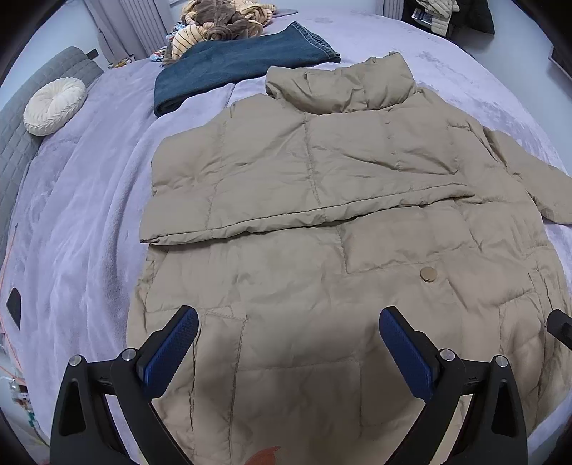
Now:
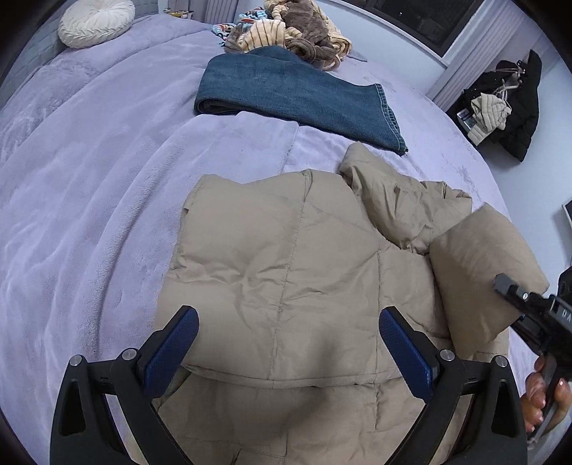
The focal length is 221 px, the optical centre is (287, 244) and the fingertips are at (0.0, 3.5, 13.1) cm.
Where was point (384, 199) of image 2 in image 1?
[297, 87]
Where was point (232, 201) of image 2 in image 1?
[177, 141]
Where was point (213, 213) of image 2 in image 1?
[167, 153]
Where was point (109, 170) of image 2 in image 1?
[111, 176]
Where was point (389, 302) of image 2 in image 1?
[320, 149]
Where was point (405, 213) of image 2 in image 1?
[322, 87]
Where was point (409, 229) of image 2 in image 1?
[333, 97]
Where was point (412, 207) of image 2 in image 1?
[330, 81]
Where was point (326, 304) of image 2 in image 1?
[253, 166]
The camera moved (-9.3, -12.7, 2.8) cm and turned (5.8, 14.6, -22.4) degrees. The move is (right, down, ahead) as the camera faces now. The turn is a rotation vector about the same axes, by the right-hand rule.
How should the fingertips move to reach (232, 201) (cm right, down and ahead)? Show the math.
Match in image 1: (177, 141)
Lens distortion: too large to triangulate
Estimated depth ≈ 18.7 cm
Right of the camera ≈ -4.8 cm
Down from the camera ≈ -3.8 cm
From the fingertips = (right, down, depth) - fingertips = (-4.8, -3.8, 18.7) - (0.0, 3.5, 13.1) = (-4.8, -7.3, 5.6) cm
Between the fingers? no
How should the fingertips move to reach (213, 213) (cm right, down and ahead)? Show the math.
Match in image 1: (167, 153)
Lens distortion: too large to triangulate
Estimated depth ≈ 17.7 cm
Right of the camera ≈ -6.3 cm
Down from the camera ≈ -2.6 cm
From the fingertips = (right, down, depth) - fingertips = (-6.3, -2.6, 17.7) - (0.0, 3.5, 13.1) = (-6.3, -6.1, 4.6) cm
Between the fingers? no
